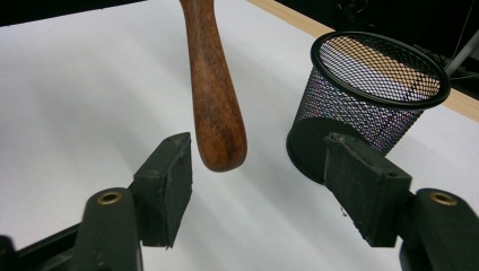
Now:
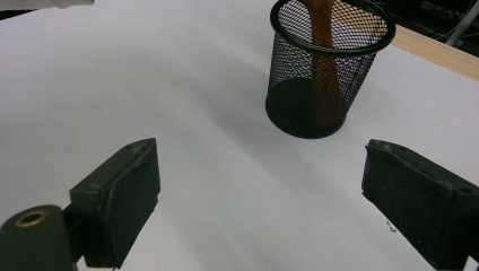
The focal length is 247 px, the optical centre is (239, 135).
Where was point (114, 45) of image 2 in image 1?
[120, 59]
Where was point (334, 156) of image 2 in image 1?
hidden
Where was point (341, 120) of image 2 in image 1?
hidden
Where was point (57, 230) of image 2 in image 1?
on the gripper
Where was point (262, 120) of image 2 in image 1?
[280, 155]
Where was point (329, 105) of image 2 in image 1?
hidden
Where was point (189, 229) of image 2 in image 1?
out of view
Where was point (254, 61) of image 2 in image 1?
[270, 90]
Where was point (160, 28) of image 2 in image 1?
[171, 46]
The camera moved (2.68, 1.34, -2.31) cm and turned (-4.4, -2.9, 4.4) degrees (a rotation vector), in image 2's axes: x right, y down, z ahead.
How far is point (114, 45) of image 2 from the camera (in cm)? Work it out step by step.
Match in image 1: (120, 59)
Lens distortion: small
Without the rotation = (120, 59) rotated by (4.4, 2.9, -4.4) degrees = (126, 49)
Shift in x = 126 - 114 = 12 px
Pixels from centre = 126 - 239 = -113 px
Depth = (focal length × move right - pixels from centre × move ahead) / shift = (247 × 2.68 - (-113) × (-2.31)) / 12 = (661.96 - 261.03) / 12 = 400.93 / 12 = 33.4 cm
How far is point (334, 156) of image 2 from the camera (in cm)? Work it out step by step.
Match in image 1: hidden, so can't triangulate
Depth ≈ 22.2 cm
